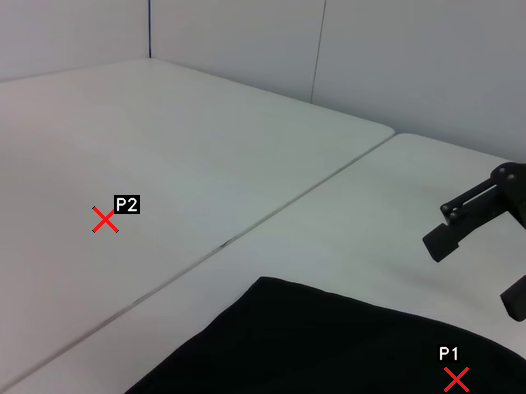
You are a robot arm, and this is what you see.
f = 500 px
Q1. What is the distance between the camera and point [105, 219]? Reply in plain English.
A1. The estimated depth of point [105, 219] from the camera is 50.8 cm.

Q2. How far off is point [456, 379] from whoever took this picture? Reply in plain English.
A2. Point [456, 379] has a depth from the camera of 34.9 cm.

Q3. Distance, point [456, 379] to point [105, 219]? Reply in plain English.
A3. Between point [456, 379] and point [105, 219], the distance is 34.8 cm.

